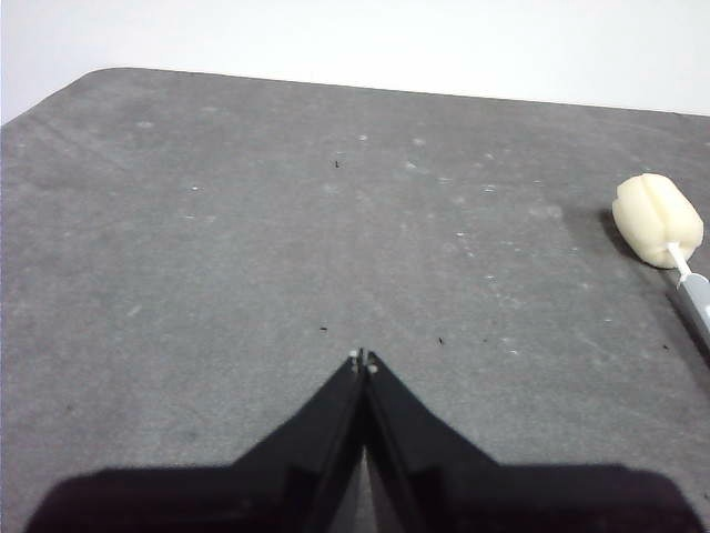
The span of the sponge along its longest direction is 3.1 in.
